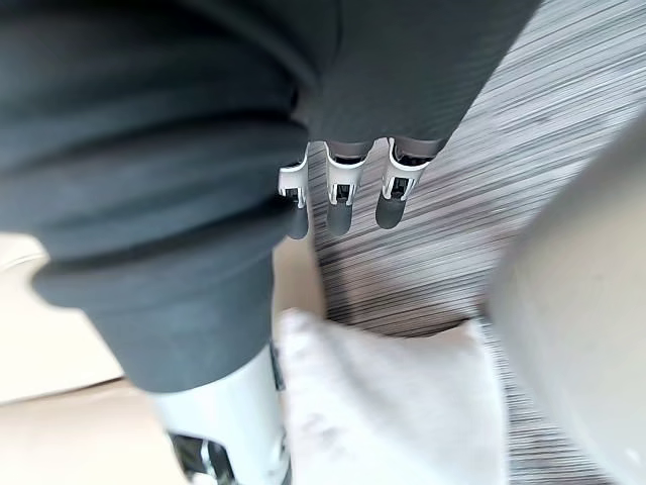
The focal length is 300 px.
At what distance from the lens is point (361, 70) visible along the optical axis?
2.56 inches

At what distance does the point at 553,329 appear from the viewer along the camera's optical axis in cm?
10.1

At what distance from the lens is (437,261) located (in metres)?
0.545

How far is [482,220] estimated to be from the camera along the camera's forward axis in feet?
1.705

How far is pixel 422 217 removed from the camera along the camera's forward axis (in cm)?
56.7

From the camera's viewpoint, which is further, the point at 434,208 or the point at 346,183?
the point at 434,208

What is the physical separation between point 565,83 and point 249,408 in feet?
2.217

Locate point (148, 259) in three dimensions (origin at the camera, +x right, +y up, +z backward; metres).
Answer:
(-0.026, -0.001, -0.048)

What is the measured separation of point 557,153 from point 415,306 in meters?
0.333

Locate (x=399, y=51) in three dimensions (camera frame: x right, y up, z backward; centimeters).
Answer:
(1.7, 4.1, -6.2)

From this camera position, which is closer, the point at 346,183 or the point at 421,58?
the point at 421,58

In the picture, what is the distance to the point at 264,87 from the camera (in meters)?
0.053

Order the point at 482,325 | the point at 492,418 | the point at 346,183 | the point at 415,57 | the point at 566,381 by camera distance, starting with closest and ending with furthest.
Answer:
the point at 415,57
the point at 566,381
the point at 346,183
the point at 492,418
the point at 482,325

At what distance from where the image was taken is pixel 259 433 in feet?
0.226

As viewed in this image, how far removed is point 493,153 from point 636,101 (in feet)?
0.668

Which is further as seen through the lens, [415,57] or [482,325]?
[482,325]

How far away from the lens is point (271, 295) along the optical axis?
0.069 meters

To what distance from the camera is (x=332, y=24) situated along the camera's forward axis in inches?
2.11

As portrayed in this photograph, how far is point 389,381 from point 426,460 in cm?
7.9

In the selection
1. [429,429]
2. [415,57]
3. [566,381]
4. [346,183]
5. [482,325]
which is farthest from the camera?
[482,325]

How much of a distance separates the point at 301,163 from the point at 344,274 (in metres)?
0.501

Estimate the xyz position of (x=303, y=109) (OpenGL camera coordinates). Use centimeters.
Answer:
(-0.3, 3.2, -6.7)

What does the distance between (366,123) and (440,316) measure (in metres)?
0.509
